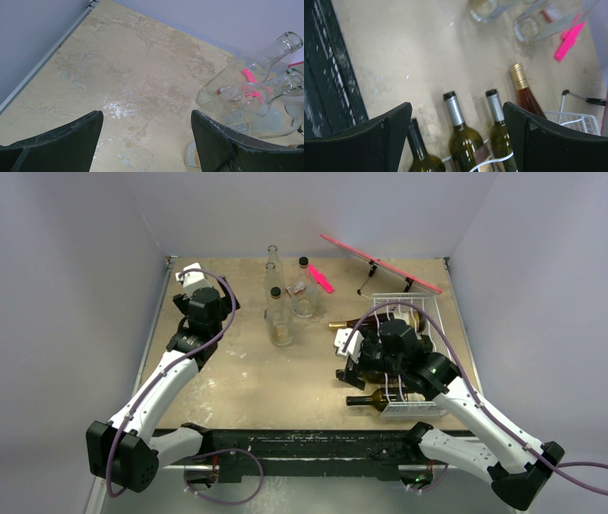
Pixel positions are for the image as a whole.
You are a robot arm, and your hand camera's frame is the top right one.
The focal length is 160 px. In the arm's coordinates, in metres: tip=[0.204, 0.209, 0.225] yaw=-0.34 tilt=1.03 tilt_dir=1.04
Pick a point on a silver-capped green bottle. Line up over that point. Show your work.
Silver-capped green bottle: pixel (457, 118)
Where the gripper would land: (430, 104)
Error right in the picture: about 0.048 m
Error up in the picture: about -0.027 m
Picture right, in the arm's axes = (cos(yaw), sin(yaw)) = (cos(-0.34), sin(-0.34)) = (0.943, -0.333)
Picture up, in the arm's axes = (-sin(yaw), cos(yaw)) = (0.333, 0.943)
Move = error right * picture right + error up * picture up = 0.048 * (0.943, -0.333) + (-0.027) * (0.333, 0.943) = (0.036, -0.041) m
New position = tip + move = (0.204, 0.209) + (0.036, -0.041) = (0.240, 0.168) m
Distance to move = sqrt(0.036^2 + (-0.041)^2) = 0.055 m
Lined up to begin with (within 0.02 m)? 0.055 >= 0.02, so no
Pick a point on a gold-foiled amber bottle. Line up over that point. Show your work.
Gold-foiled amber bottle: pixel (523, 88)
Where the gripper would land: (430, 104)
Error right in the picture: about 0.211 m
Error up in the picture: about 0.039 m
Picture right, in the arm's axes = (cos(yaw), sin(yaw)) = (cos(-0.34), sin(-0.34)) = (0.943, -0.333)
Picture up, in the arm's axes = (-sin(yaw), cos(yaw)) = (0.333, 0.943)
Move = error right * picture right + error up * picture up = 0.211 * (0.943, -0.333) + 0.039 * (0.333, 0.943) = (0.212, -0.033) m
New position = tip + move = (0.204, 0.209) + (0.212, -0.033) = (0.416, 0.176) m
Distance to move = sqrt(0.212^2 + (-0.033)^2) = 0.215 m
Lined up to begin with (within 0.02 m)? 0.215 >= 0.02, so no
